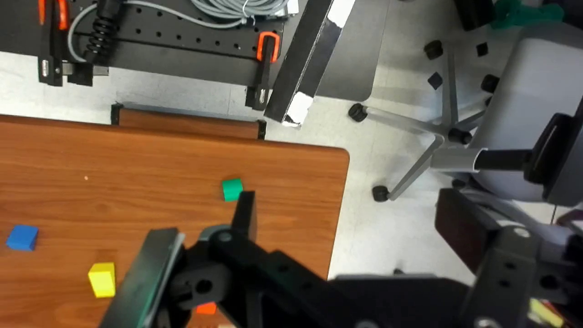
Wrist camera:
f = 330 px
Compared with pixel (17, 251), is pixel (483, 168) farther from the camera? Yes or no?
Yes
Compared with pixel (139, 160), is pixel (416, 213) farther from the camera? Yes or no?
Yes
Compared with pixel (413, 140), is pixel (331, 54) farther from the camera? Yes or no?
No
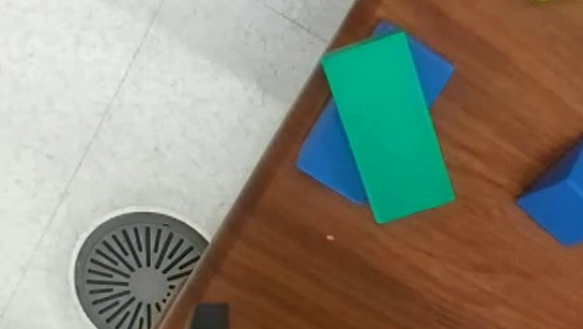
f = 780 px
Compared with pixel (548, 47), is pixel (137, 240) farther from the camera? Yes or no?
Yes
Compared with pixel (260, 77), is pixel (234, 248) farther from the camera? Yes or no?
No
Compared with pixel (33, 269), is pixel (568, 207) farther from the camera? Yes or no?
No
